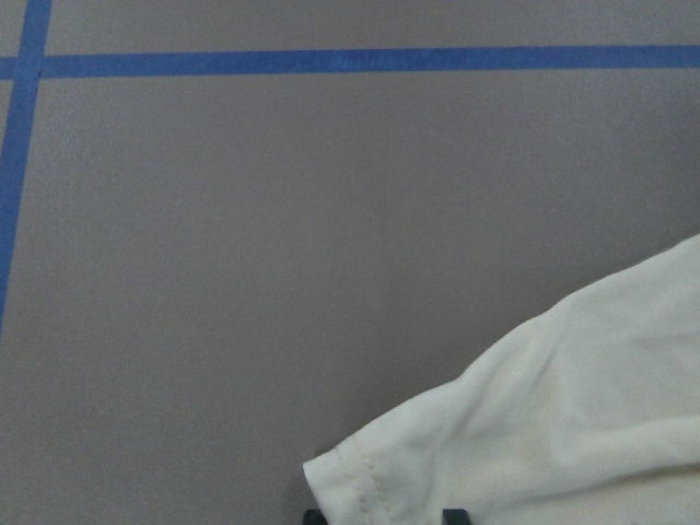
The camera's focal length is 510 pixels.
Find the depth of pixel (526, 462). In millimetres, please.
152mm from the camera.
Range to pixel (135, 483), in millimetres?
It's about 158mm away.
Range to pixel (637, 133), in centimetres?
Estimated at 18.5cm.
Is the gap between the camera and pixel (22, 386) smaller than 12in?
yes
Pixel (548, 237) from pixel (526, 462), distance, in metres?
roughly 0.074m
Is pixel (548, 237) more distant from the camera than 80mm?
yes
